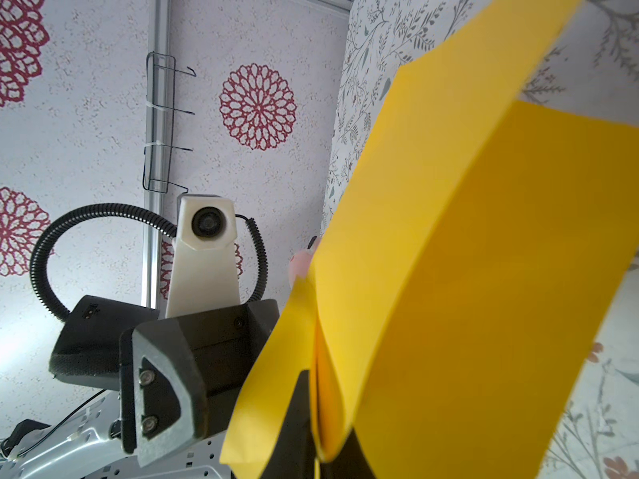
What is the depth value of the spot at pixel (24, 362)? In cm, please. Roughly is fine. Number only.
58

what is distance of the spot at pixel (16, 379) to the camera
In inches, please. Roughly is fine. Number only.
23

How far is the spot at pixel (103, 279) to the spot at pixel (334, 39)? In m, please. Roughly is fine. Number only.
0.72

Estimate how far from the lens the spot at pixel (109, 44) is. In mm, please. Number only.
501

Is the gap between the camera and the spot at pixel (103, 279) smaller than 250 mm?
No

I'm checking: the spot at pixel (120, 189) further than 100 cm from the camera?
No

